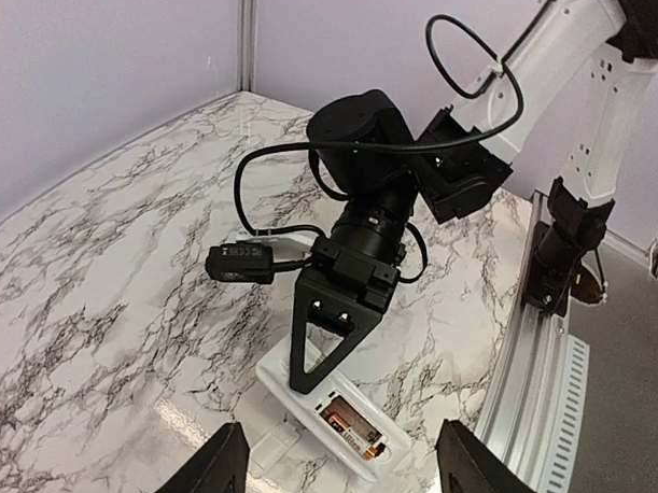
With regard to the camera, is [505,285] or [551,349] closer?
[551,349]

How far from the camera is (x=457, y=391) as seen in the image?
1.101ft

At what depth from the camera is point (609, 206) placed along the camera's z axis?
35.4 cm

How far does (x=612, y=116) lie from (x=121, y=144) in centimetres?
78.0

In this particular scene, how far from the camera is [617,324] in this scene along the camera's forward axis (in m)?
0.411

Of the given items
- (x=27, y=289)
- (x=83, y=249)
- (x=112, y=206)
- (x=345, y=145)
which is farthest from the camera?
(x=112, y=206)

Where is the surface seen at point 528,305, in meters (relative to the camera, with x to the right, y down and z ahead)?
(0.262, 0.077, 0.426)

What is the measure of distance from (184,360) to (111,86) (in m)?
0.535

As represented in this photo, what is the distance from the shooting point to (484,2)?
1.604ft

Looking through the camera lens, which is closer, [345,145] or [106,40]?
[345,145]

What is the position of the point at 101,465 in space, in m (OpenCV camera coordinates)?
(-0.205, 0.194, 0.241)

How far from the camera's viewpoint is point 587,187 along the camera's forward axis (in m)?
0.347

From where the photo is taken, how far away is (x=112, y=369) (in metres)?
0.310

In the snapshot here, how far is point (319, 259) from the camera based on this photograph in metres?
0.262

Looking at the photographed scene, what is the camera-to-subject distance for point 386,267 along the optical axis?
24.7 centimetres

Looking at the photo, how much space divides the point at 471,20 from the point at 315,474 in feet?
2.277

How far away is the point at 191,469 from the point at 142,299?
1.175 feet
